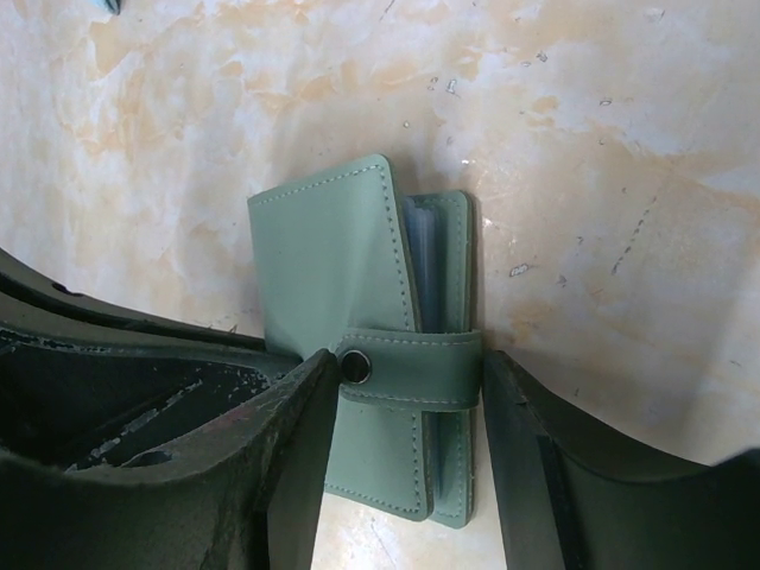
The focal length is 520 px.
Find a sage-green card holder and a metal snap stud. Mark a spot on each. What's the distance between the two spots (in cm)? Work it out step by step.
Sage-green card holder: at (331, 258), depth ≈ 16.0 cm
Metal snap stud: at (356, 367), depth ≈ 14.8 cm
Difference in the image plane ≈ 3.3 cm
Depth difference = 16.0 − 14.8 = 1.2 cm
Straight-line distance = √(difference in the image plane² + depth difference²) = √(3.3² + 1.2²) = 3.5 cm
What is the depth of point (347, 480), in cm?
16.2
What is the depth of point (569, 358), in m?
0.14
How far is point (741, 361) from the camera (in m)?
0.12
